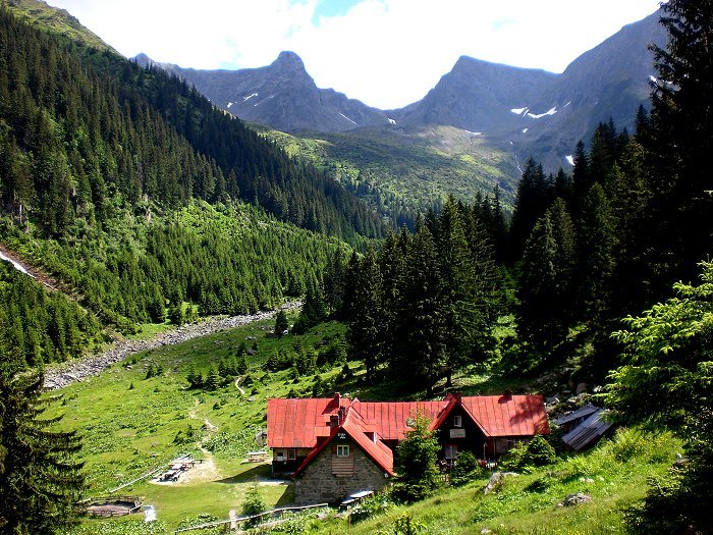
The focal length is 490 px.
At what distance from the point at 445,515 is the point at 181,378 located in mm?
68984

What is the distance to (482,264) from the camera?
60.6 meters

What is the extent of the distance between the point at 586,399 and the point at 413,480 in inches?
528

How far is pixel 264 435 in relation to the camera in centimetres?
4728

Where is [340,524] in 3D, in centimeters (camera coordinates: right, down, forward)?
(-77, 1254, 2416)

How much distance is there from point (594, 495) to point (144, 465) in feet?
131

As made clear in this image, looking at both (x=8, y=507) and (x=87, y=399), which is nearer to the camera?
(x=8, y=507)

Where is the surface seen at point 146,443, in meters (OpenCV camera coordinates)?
(-21.36, 17.89, 50.19)

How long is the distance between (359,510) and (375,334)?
30.8 meters

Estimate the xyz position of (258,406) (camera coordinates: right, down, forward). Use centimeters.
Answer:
(-1135, 1600, 5709)

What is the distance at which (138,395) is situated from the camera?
233 feet

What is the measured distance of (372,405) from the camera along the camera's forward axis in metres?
38.8

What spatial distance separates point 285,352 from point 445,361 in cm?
3864

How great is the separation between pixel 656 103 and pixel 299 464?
3319 cm

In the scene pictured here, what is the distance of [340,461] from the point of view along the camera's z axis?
32.3 meters

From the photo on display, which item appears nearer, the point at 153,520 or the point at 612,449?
the point at 612,449

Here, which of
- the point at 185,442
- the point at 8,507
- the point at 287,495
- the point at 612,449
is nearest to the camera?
the point at 612,449

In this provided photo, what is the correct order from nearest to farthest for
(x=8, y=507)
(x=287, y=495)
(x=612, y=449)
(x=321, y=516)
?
1. (x=612, y=449)
2. (x=8, y=507)
3. (x=321, y=516)
4. (x=287, y=495)

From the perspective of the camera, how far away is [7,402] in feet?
77.4

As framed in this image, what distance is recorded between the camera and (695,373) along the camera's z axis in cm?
922

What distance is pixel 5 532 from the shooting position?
2248 cm

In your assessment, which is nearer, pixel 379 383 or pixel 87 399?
pixel 379 383

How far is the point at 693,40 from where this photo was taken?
2075 centimetres
